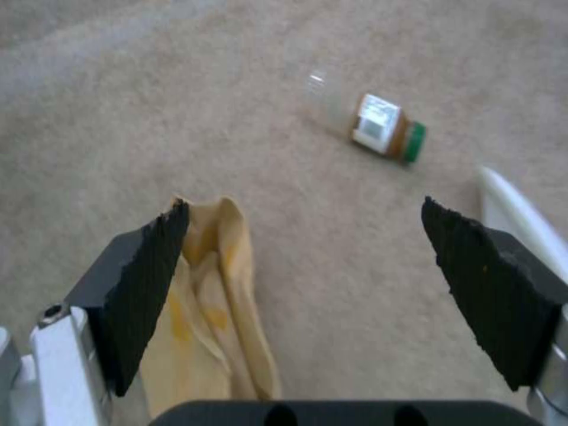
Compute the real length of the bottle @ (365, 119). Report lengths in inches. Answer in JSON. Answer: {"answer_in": 7.4}
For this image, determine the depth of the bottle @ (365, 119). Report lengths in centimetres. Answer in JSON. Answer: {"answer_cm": 37.7}
